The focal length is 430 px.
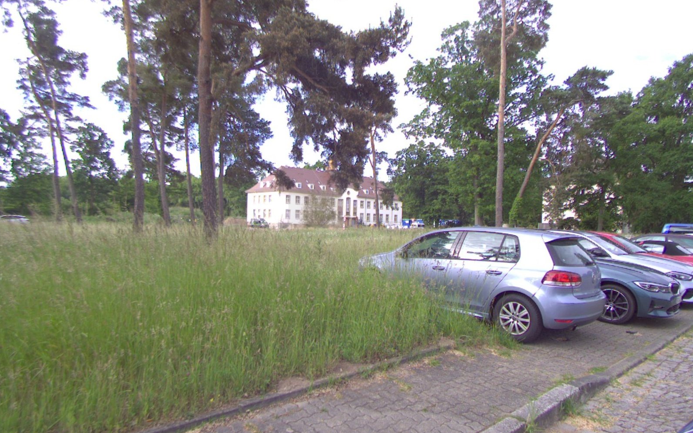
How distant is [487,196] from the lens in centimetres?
5406

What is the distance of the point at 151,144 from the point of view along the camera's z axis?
51.0 m

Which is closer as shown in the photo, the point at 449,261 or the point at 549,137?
the point at 449,261

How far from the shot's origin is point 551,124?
5234 centimetres

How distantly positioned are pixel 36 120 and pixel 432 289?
178ft

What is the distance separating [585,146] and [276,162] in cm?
4646

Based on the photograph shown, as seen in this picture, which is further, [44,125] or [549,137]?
[549,137]

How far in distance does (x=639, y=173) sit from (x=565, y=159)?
26.0 meters

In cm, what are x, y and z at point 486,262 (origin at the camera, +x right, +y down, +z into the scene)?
(196, 63, 609)

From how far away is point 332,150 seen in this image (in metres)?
11.9

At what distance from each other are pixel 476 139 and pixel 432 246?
1933 inches

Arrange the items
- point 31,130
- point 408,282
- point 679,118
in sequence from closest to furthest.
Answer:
point 408,282
point 31,130
point 679,118

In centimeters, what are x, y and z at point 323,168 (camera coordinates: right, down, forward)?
(-64, -129, 1213)

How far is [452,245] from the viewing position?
21.4ft

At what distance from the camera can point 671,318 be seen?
7.57 metres

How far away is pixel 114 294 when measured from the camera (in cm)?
382

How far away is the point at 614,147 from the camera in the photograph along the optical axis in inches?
2342

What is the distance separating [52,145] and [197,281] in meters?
46.6

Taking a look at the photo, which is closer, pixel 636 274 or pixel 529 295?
pixel 529 295

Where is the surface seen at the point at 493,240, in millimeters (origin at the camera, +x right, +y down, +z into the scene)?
(2388, 376, 7073)

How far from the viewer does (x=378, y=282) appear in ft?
17.8

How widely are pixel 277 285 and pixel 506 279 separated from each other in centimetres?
308

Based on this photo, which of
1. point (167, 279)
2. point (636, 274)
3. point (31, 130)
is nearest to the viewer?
point (167, 279)
